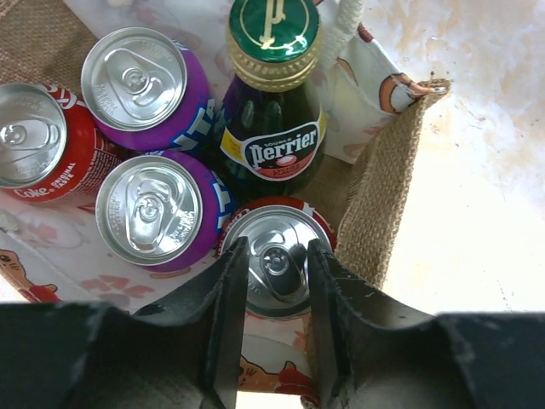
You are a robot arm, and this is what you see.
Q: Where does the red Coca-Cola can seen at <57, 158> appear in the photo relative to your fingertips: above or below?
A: above
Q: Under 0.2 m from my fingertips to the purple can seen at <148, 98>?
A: yep
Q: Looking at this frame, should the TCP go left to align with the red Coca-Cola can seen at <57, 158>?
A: yep
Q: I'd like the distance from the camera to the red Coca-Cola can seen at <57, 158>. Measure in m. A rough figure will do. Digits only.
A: 0.16
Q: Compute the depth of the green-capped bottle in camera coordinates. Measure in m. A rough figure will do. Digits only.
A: 0.13
